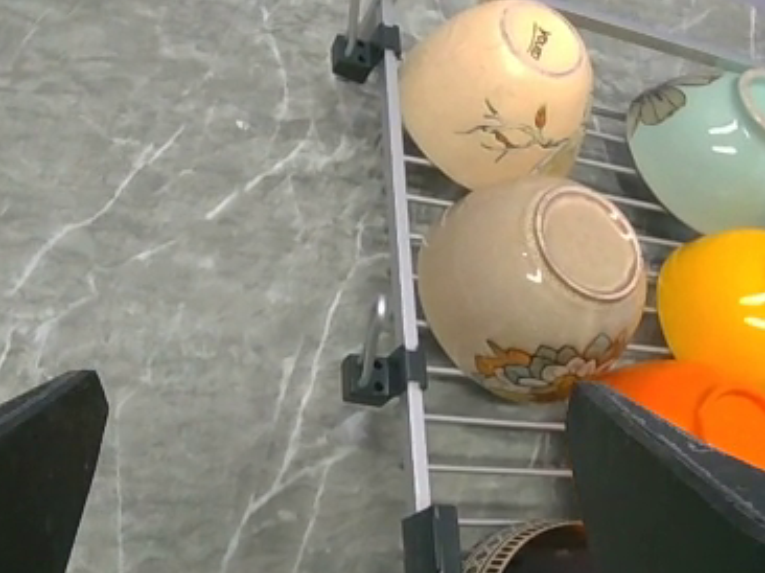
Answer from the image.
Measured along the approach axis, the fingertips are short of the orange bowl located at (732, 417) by 12 centimeters.
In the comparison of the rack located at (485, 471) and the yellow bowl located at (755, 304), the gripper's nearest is the rack.
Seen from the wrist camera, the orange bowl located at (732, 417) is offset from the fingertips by 17 centimeters right.
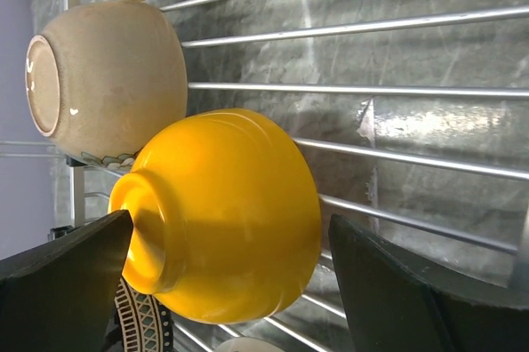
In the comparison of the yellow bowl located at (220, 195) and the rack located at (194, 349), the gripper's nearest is the yellow bowl.
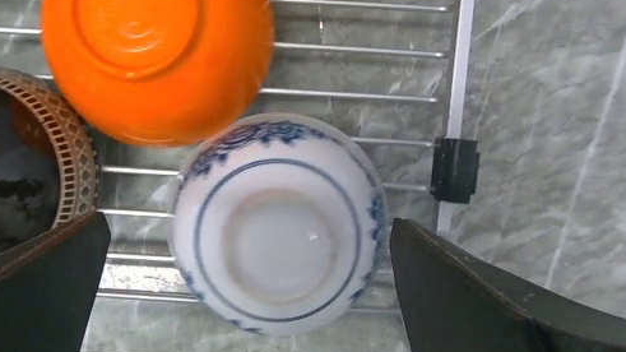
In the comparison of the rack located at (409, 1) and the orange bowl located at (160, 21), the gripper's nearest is the orange bowl.
